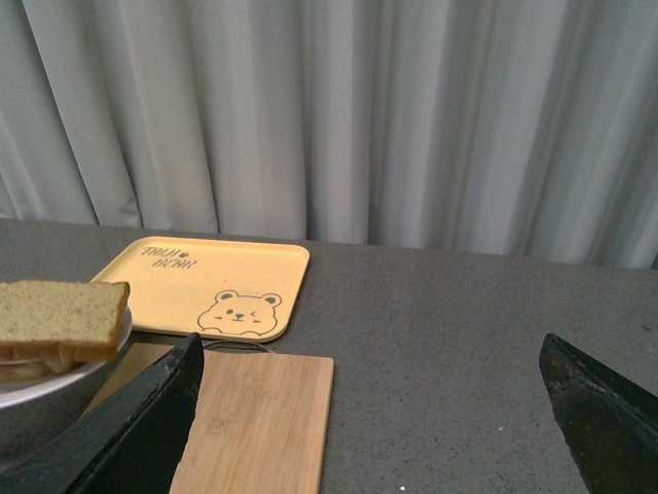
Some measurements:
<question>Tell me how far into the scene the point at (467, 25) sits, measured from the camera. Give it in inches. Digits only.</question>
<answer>22.0</answer>
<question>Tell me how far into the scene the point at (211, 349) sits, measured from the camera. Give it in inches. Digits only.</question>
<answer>19.1</answer>
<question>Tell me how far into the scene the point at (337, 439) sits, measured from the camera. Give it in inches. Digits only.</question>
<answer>15.1</answer>
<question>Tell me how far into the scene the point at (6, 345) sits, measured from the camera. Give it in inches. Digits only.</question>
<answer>13.1</answer>
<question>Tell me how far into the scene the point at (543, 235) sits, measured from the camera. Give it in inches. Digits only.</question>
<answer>27.7</answer>
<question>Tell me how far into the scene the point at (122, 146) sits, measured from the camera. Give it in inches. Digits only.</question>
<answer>27.6</answer>
